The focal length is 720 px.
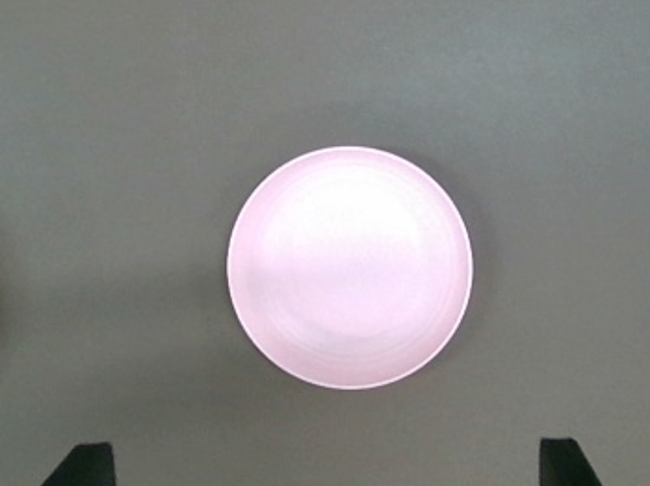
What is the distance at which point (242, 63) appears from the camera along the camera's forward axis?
23.25 inches

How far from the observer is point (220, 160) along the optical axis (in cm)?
60.3

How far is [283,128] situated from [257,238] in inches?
3.65

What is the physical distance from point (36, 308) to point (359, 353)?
279mm

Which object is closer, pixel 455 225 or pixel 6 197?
pixel 455 225

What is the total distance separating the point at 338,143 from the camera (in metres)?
0.590

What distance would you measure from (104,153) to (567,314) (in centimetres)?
40.9

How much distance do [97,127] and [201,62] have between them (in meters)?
0.104

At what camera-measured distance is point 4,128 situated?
2.028 feet

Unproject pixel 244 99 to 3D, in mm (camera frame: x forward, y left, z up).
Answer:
(594, 66, 119)

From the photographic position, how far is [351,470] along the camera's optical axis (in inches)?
24.63

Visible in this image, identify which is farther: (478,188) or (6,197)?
(6,197)

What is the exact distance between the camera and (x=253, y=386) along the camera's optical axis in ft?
2.049

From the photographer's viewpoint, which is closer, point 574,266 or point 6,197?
point 574,266

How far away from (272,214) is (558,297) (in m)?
0.246

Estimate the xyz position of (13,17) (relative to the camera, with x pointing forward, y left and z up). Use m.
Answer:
(0.605, 0.259, 0.189)

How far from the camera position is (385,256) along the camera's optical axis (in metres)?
0.592

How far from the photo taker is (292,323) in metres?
0.603

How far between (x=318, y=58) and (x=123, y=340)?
29.0 cm

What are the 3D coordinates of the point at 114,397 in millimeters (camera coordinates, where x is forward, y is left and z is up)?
(638, 179, -132)

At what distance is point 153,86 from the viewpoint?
601 mm
